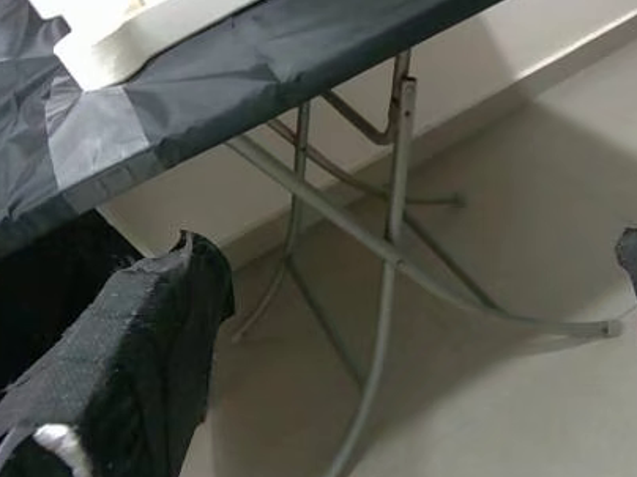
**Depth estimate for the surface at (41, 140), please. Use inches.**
roughly 18.3 in

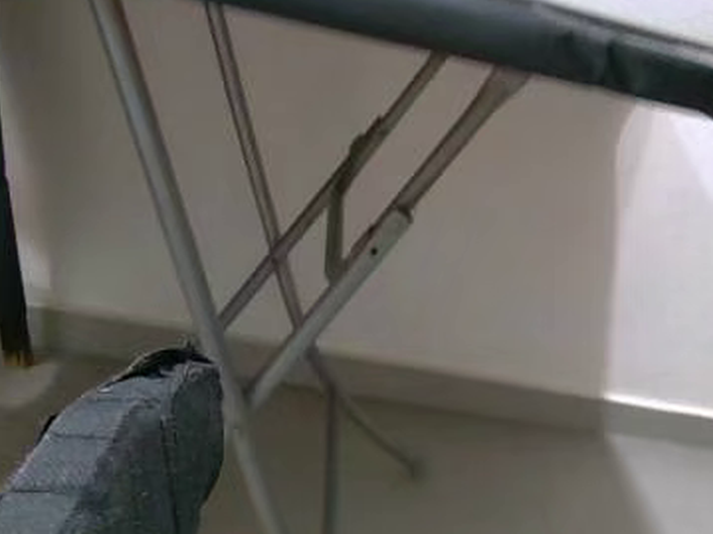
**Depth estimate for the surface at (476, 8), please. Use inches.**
roughly 14.1 in

